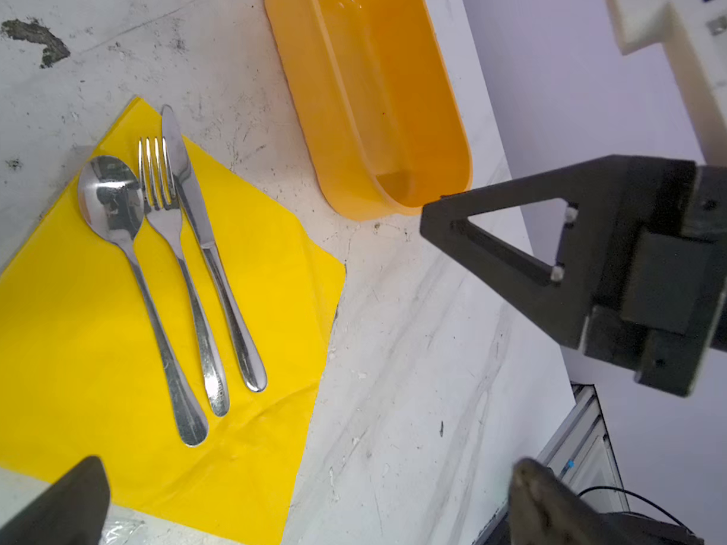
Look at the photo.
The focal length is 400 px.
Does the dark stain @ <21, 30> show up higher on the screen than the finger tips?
Yes.
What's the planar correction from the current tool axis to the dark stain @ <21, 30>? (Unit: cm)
The sideways and vertical offset from the gripper's axis to the dark stain @ <21, 30> is 16.1 cm left and 9.2 cm up.
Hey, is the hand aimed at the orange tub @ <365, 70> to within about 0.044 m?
no
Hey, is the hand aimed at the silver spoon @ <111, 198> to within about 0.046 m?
no
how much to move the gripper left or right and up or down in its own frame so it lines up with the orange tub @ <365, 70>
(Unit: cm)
Move the gripper 6.0 cm right and 6.0 cm up.
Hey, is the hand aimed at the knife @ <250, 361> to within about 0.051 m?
no
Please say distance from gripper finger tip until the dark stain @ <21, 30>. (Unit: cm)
About 26.8 cm.
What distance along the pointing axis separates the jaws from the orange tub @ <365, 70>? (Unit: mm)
Around 393 mm forward.
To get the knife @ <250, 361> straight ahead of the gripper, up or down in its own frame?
In the gripper's frame, the vertical direction toward the knife @ <250, 361> is down.
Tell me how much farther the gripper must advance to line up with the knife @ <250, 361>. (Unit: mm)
Roughly 149 mm ahead of the tips.
